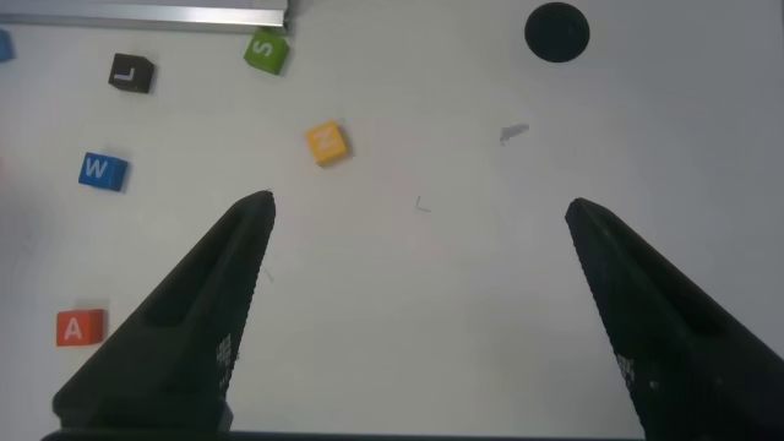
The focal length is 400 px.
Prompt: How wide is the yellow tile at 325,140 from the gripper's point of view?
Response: 0.028 meters

